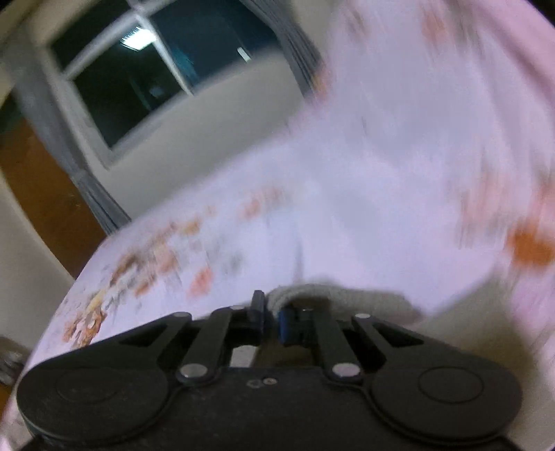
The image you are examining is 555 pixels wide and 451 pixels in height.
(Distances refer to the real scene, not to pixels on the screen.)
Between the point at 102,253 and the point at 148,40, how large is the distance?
161.2 cm

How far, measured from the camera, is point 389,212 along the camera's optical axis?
291 millimetres

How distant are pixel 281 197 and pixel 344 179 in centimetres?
12.4

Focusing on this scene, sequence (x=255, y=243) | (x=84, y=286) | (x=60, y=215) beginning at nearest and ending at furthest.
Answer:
1. (x=255, y=243)
2. (x=84, y=286)
3. (x=60, y=215)

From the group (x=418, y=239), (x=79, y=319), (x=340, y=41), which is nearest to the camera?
(x=418, y=239)

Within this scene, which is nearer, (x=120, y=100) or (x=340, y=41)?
(x=340, y=41)

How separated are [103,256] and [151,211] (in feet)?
1.036

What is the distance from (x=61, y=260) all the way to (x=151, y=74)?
202.0cm

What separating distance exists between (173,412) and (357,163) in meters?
0.431

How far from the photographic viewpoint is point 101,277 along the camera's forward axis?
0.756 m

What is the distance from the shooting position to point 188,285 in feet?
1.328

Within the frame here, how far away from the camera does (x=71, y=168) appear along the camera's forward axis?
4.974ft

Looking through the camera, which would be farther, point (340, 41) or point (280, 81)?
point (280, 81)

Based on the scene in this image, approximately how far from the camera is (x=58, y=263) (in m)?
2.039

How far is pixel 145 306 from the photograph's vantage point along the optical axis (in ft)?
1.399

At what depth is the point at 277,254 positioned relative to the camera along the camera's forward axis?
34.2cm

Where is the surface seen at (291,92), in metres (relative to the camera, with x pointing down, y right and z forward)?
(-1.034, 0.126, 1.645)

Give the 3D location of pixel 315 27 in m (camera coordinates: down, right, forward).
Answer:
(-1.491, 0.302, 1.386)

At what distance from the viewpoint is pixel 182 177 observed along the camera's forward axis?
183.1 cm

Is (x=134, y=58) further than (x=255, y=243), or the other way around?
(x=134, y=58)

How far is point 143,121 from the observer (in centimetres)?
166.5

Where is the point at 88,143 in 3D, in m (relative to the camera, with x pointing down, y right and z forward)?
(-0.762, -1.507, 1.608)

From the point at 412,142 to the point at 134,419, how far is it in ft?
1.397
